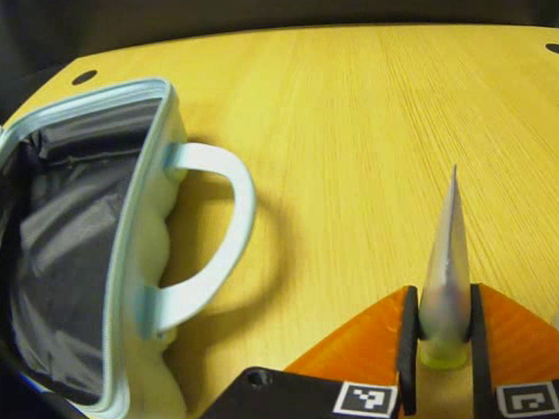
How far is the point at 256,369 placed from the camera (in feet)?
0.29

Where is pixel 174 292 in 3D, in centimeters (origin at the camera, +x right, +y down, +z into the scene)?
(-6.0, 5.0, 18.3)

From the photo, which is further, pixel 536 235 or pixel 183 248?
pixel 183 248

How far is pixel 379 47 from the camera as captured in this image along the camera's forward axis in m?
0.43

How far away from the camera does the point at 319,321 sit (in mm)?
195

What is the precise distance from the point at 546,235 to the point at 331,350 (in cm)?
17.9

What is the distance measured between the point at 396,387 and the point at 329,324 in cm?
11.6

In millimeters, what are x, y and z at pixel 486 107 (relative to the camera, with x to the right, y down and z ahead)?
(201, -113, 294)

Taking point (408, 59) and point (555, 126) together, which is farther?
point (408, 59)

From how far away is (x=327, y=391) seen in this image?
0.260ft

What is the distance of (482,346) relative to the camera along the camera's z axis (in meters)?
0.09

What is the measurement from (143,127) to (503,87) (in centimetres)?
38.2

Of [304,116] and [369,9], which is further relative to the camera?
[369,9]

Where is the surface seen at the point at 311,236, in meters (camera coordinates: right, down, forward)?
(0.020, 0.019, 0.234)

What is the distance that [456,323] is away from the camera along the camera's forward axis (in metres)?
0.10

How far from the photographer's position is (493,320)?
0.331 feet

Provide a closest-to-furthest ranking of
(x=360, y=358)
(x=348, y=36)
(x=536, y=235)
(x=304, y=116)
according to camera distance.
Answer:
(x=360, y=358) → (x=536, y=235) → (x=304, y=116) → (x=348, y=36)

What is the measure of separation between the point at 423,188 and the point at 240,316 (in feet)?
0.53

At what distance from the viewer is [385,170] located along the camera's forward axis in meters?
0.26

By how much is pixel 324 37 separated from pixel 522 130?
1.157 feet

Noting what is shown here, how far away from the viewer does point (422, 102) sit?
0.32 m

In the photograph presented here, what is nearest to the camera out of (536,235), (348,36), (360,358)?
(360,358)

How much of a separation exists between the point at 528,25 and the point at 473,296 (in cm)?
66.8
